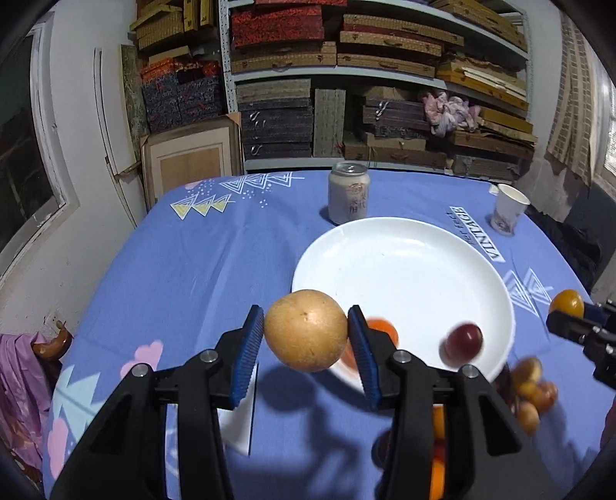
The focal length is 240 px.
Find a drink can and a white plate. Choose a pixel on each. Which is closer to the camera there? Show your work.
Drink can: at (349, 179), depth ~ 32.2 cm
White plate: at (409, 273), depth ~ 28.1 cm
Depths: 28.1 < 32.2
Closer: white plate
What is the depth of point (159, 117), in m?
1.097
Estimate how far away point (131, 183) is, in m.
1.113
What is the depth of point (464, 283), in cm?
25.6
